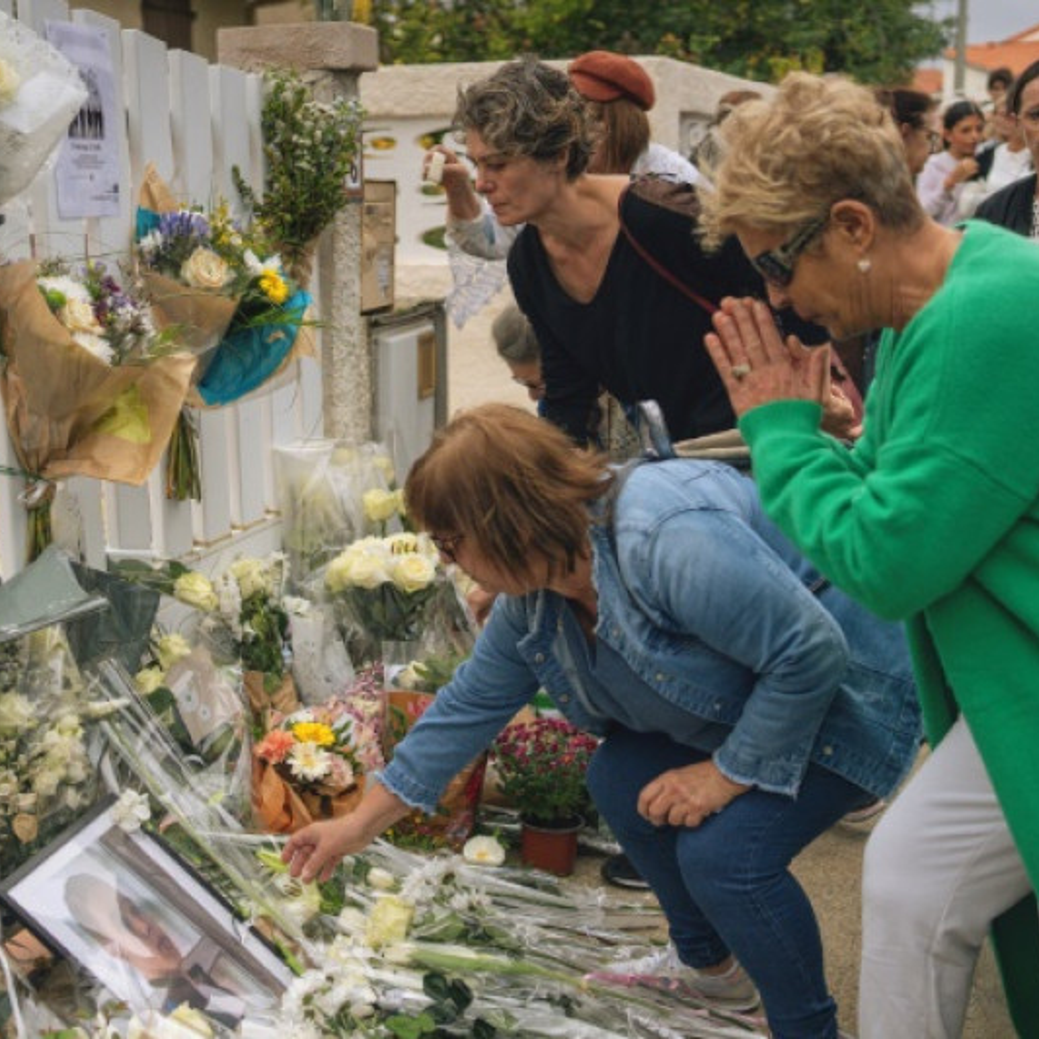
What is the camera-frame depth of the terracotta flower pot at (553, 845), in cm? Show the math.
Opposite edges: (520, 849), (578, 849)
Real size across the view ≈ 14.8 cm
Size in pixels = 578 − 520 = 58 px
Focal length ≈ 1510 px
Depth = focal length × real size ÷ size in pixels = 1510 × 14.8 ÷ 58 = 385.3 cm
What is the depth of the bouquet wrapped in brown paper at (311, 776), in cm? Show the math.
Opposite edges: (303, 708), (303, 827)
Real size across the view ≈ 28.6 cm
Size in pixels = 827 − 708 = 119 px
Depth = focal length × real size ÷ size in pixels = 1510 × 28.6 ÷ 119 = 362.9 cm
